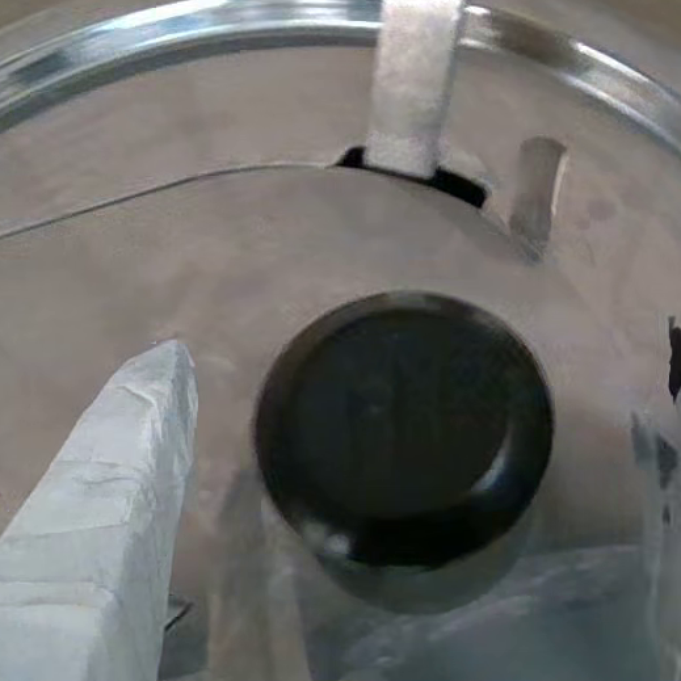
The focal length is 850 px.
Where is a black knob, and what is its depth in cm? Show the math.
Location: (402, 428)
Edge pixels: (270, 499), (538, 366)
Apparent size = √((538 − 270)² + (499 − 366)²) = 299 px
Actual size ≈ 4.2 cm
Depth = focal length × actual size ÷ apparent size = 850 × 4.2 ÷ 299 = 11.9 cm
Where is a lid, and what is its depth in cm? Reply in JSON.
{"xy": [79, 251], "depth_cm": 16.9}
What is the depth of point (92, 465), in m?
0.096
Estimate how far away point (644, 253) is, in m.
0.151
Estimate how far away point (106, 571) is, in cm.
8.1
